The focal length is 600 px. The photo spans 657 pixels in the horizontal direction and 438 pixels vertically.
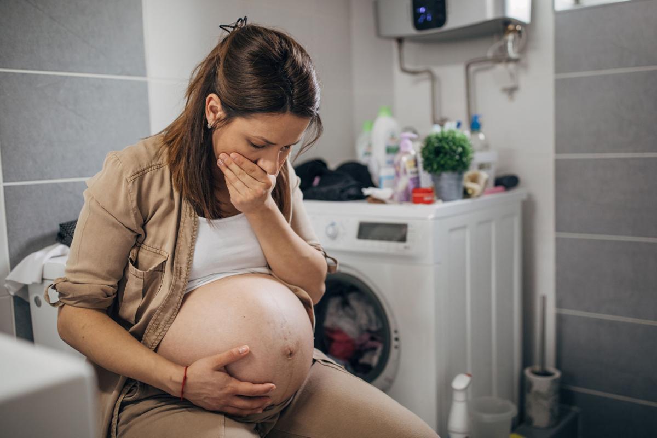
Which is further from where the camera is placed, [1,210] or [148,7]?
[148,7]

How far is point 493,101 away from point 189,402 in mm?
1716

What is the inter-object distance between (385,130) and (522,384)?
1095 mm

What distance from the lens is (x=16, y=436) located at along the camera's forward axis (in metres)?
0.46

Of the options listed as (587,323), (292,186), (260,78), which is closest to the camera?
(260,78)

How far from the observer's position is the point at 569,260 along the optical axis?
2.22m

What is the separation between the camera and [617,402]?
2.15m

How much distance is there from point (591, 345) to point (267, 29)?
1.72 m

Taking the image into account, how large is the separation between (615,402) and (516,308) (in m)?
0.48

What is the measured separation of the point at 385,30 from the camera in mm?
2357

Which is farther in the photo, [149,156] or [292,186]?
[292,186]

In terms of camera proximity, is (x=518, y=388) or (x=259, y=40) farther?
(x=518, y=388)

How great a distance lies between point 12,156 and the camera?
1.45 meters

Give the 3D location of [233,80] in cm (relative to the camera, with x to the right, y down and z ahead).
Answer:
(-17, -25, 107)

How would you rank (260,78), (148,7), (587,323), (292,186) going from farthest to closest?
(587,323) → (148,7) → (292,186) → (260,78)

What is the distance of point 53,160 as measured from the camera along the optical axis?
1535 millimetres

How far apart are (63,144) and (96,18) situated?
35 cm

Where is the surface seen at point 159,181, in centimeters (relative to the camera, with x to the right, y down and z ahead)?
(-32, -7, 114)

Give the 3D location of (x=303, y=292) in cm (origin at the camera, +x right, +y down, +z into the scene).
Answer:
(-5, 16, 130)

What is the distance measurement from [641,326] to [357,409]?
4.46 ft

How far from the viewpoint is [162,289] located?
112cm

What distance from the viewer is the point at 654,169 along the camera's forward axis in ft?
6.61

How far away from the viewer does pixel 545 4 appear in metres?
2.16
